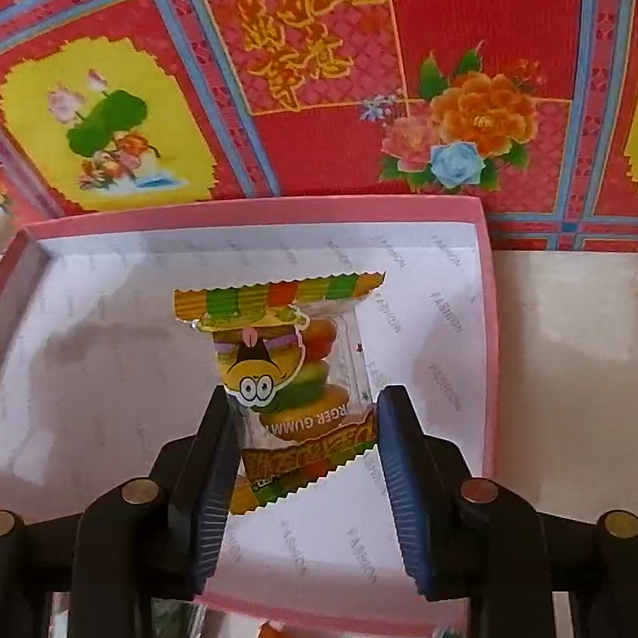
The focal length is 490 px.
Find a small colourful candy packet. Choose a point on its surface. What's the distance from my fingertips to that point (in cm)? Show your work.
Where the fingertips would meet: at (316, 408), depth ≈ 12.9 cm
Small colourful candy packet: at (288, 341), depth ≈ 11.6 cm
Forward = object depth − fingertip depth = 11.6 − 12.9 = -1.3 cm
Right of the fingertips ≈ -0.7 cm
Down from the fingertips ≈ -2.0 cm
Distance = √(forward² + right² + down²) = √((-1.3)² + (-0.7)² + (-2.0)²) = 2.5 cm
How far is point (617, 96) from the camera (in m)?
0.15
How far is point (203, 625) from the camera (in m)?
0.14
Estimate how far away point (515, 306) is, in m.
0.21
